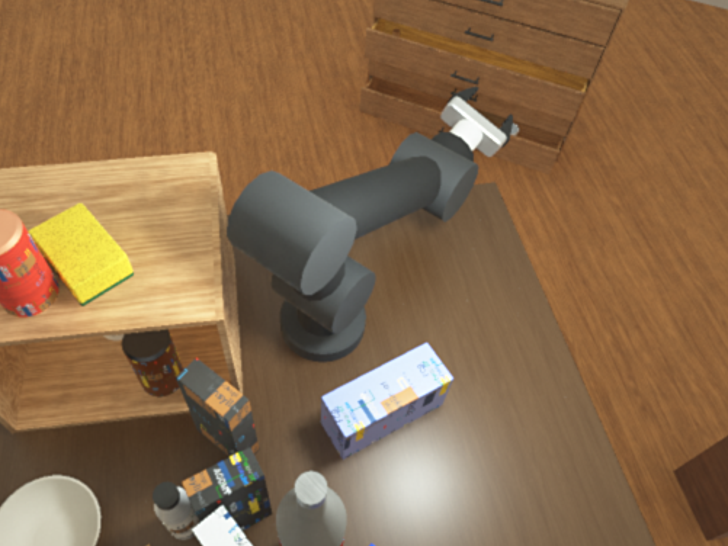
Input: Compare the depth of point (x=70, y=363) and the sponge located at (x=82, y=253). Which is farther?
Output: point (x=70, y=363)
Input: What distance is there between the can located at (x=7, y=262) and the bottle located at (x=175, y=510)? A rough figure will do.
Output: 34 centimeters
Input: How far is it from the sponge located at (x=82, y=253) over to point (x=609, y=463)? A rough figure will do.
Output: 77 centimeters
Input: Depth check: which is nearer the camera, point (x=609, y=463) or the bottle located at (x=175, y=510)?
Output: the bottle located at (x=175, y=510)
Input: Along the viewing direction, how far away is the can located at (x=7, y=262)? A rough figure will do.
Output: 62 centimeters
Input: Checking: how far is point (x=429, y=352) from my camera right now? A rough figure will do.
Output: 90 centimeters
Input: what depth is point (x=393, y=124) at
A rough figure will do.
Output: 268 centimeters
